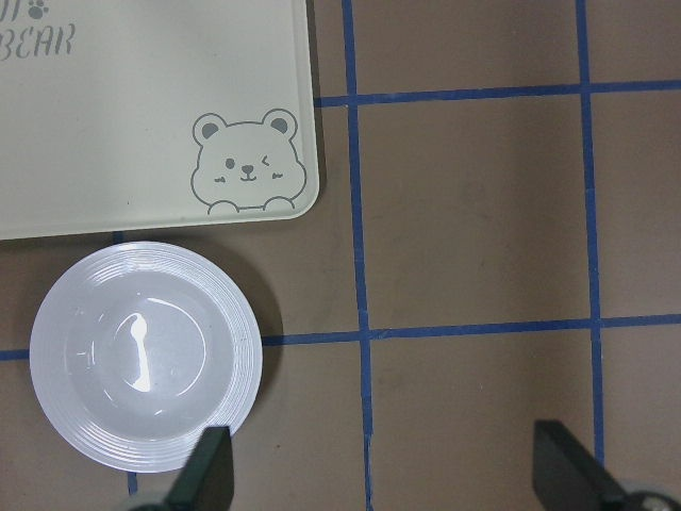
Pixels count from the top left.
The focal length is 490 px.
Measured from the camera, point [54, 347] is 47.3 cm away.
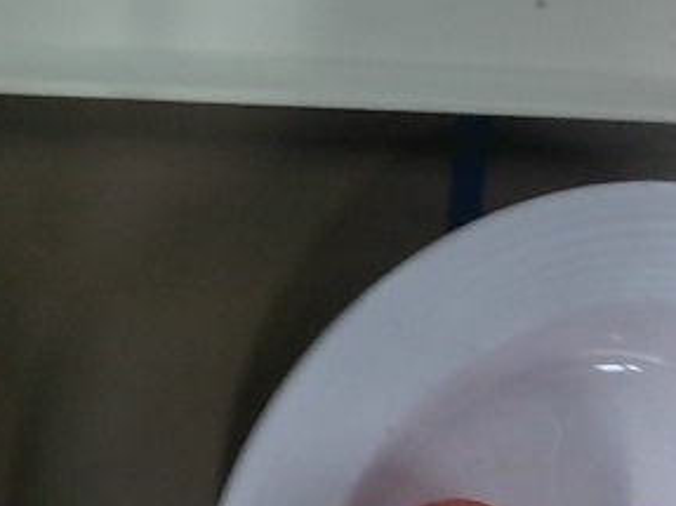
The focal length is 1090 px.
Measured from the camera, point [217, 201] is 27.3 cm away.
